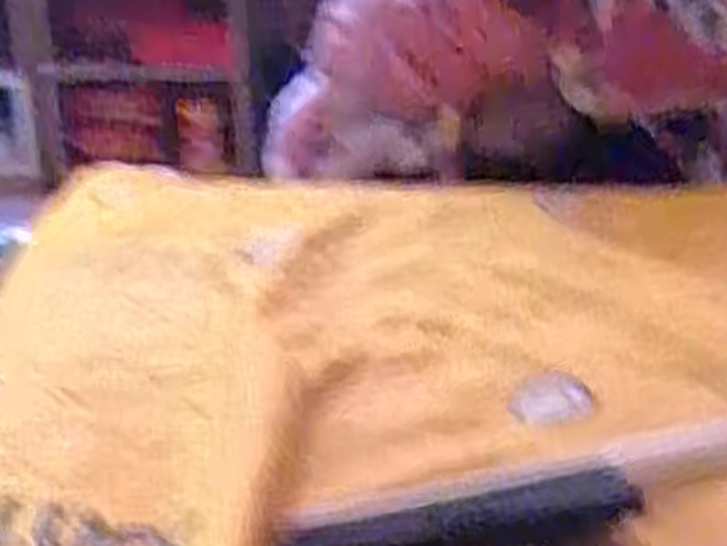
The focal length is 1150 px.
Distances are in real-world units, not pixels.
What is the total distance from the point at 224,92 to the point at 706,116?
4.588 feet

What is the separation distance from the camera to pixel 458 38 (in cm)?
158.7

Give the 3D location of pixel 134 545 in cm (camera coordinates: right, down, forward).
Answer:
(-14.9, 17.8, 75.6)

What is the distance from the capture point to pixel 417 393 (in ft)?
3.098

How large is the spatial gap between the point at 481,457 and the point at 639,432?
0.392 ft

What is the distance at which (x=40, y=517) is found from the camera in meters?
0.784

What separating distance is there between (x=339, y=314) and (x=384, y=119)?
25.77 inches

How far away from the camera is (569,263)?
1.148m

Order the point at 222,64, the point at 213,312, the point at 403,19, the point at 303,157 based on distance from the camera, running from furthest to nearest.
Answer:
the point at 222,64
the point at 303,157
the point at 403,19
the point at 213,312

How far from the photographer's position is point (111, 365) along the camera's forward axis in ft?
3.283

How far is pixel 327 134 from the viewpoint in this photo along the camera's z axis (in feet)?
5.955

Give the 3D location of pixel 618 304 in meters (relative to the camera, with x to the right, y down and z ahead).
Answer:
(0.239, 0.030, 1.061)

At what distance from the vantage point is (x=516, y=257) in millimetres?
1183

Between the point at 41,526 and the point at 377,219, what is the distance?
1.935 feet

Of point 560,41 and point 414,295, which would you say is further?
point 560,41

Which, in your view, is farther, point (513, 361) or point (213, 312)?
point (213, 312)

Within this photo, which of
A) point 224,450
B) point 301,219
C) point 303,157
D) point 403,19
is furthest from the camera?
point 303,157

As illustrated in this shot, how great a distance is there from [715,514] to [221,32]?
1994mm

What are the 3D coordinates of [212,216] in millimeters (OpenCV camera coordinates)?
(-171, -63, 1327)

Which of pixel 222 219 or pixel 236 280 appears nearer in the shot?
pixel 236 280

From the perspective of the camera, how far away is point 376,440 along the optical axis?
34.58 inches

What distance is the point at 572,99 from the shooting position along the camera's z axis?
162.2 cm

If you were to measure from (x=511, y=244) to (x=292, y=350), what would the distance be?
1.102 ft
